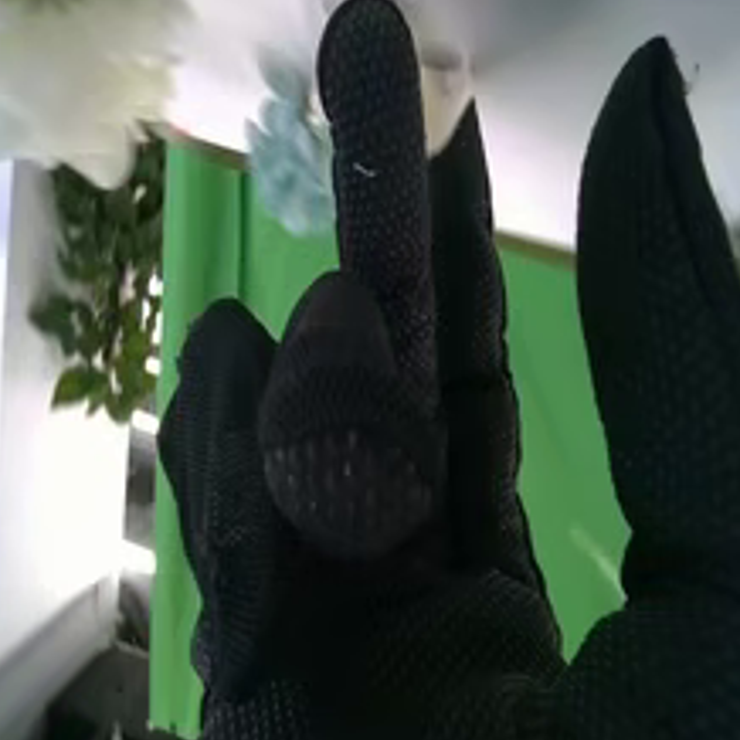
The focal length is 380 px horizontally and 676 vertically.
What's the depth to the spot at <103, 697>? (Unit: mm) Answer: 2700 millimetres
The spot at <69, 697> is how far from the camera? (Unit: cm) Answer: 265.7 centimetres
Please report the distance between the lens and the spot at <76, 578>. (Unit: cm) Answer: 265.3 centimetres
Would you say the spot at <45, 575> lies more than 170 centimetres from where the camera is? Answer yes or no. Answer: Yes
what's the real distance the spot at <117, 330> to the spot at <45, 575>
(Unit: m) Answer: 0.993 metres
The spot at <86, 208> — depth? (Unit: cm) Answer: 226.1 centimetres
